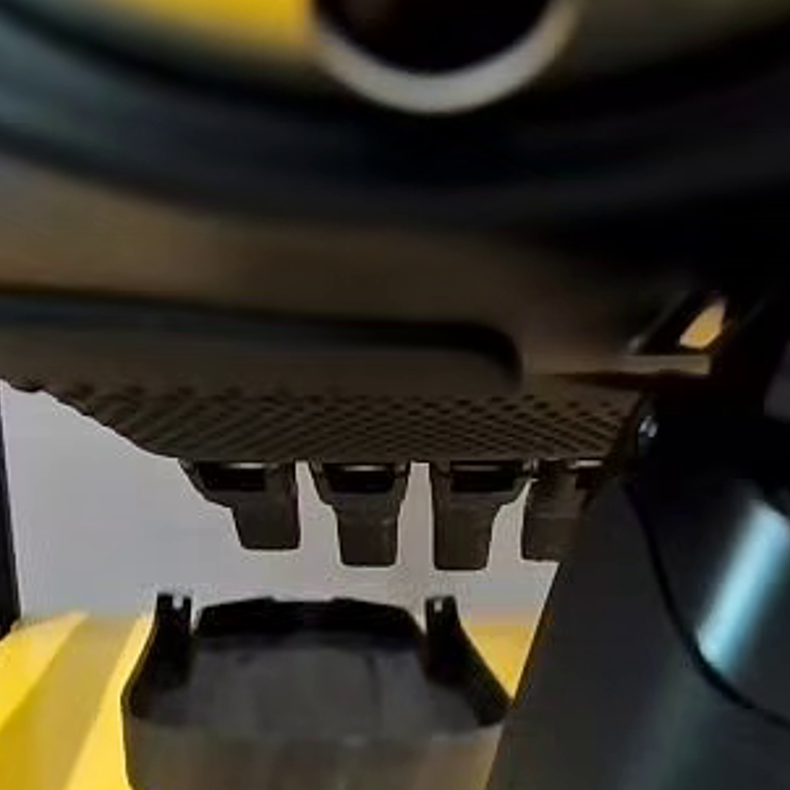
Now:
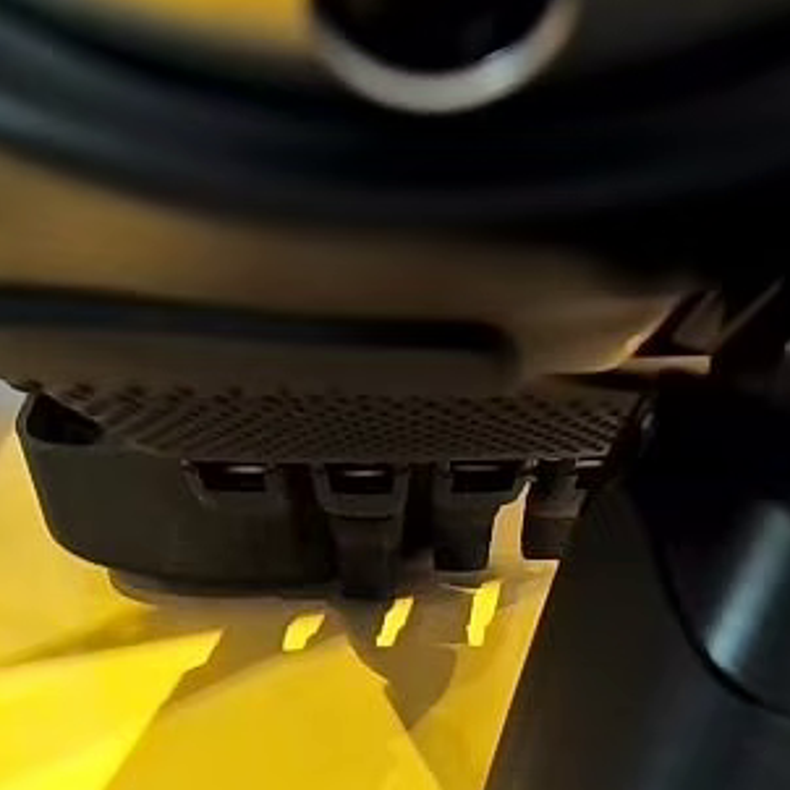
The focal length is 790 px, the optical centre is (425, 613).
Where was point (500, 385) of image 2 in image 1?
on the gripper
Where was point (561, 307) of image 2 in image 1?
on the gripper
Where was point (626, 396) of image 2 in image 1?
on the gripper
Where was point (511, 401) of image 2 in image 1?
on the gripper
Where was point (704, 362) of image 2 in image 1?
on the gripper
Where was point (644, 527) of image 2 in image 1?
on the gripper
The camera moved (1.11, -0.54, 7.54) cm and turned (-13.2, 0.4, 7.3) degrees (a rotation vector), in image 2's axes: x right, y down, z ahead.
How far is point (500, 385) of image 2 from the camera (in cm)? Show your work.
Same point in image 1: it moves with the camera, so can't triangulate
Estimated depth ≈ 6.7 cm
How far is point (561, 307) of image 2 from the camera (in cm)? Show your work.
Same point in image 1: it moves with the camera, so can't triangulate
Estimated depth ≈ 5.7 cm
